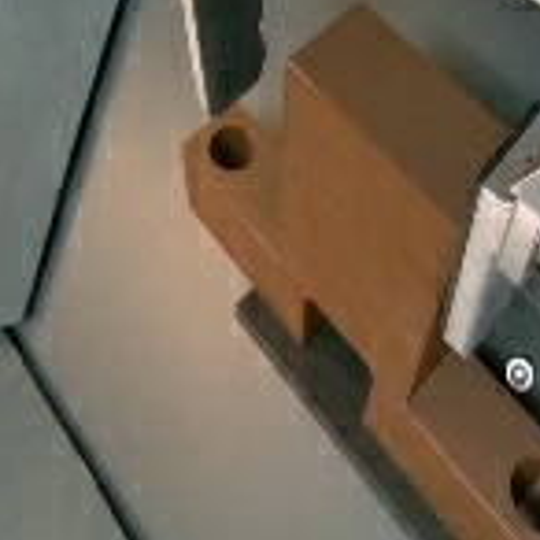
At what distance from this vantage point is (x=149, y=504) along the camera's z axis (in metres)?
0.33

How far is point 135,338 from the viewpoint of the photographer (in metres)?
0.33

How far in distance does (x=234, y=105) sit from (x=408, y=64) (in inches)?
4.19

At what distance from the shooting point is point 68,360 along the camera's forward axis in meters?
0.37

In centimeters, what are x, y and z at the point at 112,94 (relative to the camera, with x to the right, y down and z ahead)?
(-8.7, -7.3, 33.2)

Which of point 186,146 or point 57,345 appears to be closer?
point 186,146

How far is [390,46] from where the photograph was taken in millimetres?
160

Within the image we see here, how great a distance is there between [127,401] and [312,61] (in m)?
0.23

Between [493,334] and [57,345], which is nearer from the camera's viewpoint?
[493,334]

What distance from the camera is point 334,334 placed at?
0.24 m

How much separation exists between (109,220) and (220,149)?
116 mm

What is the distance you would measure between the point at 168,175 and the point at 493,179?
229mm

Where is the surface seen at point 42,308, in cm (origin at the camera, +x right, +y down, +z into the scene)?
(-14.6, 1.9, 38.0)

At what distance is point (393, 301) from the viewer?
166 millimetres

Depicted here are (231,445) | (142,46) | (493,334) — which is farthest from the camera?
(142,46)

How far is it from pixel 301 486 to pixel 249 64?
16.3 centimetres

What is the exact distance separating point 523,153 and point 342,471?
0.18 metres

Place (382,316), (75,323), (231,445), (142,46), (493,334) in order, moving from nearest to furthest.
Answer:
(382,316)
(493,334)
(231,445)
(142,46)
(75,323)

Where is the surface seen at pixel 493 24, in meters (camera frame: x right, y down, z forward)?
(0.084, -0.069, 0.214)

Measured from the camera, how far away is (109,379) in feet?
1.14

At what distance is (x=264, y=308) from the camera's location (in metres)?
0.24

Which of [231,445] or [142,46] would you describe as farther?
[142,46]

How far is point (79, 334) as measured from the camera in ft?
1.18
